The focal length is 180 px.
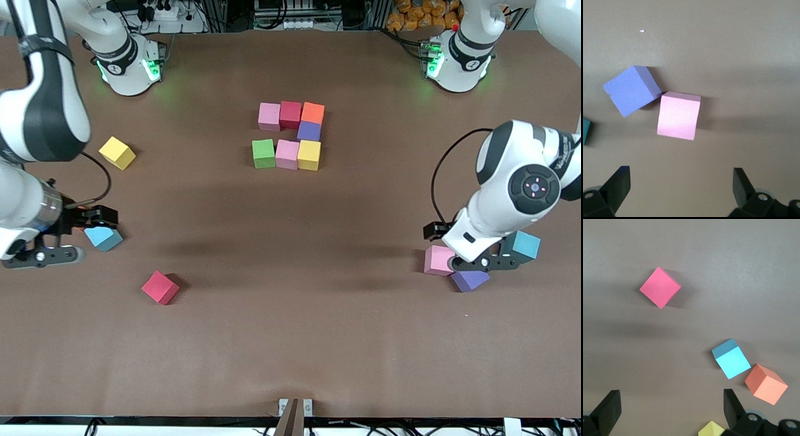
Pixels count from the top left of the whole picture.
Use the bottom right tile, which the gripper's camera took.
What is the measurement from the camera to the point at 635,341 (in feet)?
1.437

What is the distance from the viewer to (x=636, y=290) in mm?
407

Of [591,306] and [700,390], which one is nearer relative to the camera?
[591,306]

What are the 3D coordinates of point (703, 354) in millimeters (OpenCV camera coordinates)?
(30, 69, 450)

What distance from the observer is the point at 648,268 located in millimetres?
395

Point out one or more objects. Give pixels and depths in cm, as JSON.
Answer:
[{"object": "orange block", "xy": [765, 384], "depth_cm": 40.6}, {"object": "teal block", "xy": [731, 359], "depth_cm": 39.2}]

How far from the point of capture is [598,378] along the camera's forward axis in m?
0.463

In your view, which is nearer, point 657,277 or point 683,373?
point 657,277

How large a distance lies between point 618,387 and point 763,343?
0.401 metres

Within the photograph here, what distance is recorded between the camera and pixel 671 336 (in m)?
0.437

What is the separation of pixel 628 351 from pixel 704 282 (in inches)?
10.07

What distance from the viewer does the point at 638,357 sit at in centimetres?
44.9

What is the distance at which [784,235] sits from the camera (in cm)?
38.5

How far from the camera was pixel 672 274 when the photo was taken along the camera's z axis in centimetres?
40.0

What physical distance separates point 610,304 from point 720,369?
32.2cm

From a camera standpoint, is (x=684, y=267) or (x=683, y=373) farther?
(x=683, y=373)

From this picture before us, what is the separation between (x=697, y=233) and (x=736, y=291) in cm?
15.5

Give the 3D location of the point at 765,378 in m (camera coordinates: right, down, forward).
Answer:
(0.169, 0.116, 0.403)
